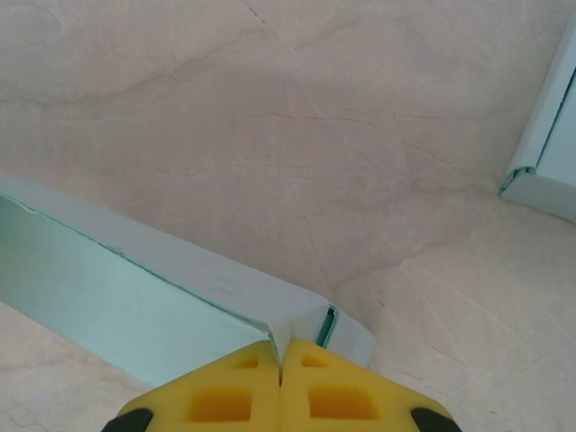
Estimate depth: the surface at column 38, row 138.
12 inches
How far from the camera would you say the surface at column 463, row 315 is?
8 inches
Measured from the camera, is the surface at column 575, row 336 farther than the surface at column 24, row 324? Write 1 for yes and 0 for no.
0
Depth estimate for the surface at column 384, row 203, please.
9 inches
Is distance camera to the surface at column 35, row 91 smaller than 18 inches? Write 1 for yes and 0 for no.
1
